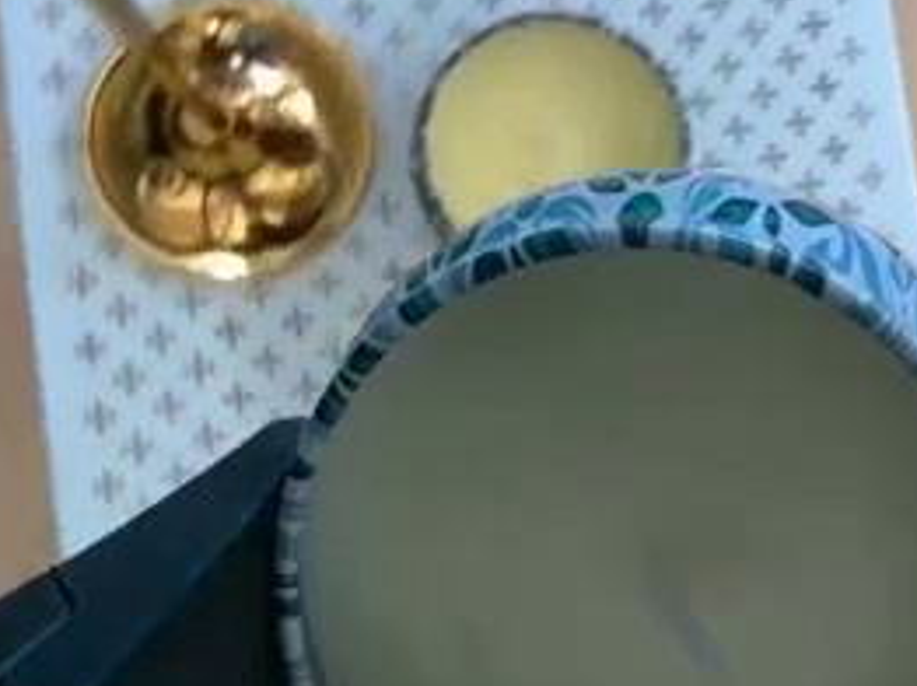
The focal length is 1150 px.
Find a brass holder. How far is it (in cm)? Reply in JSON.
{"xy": [232, 204], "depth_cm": 25.9}
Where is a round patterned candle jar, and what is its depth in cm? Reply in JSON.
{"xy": [666, 589], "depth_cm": 9.0}
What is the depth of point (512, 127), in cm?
24.7
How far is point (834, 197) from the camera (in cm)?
28.5
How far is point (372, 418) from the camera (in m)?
0.09
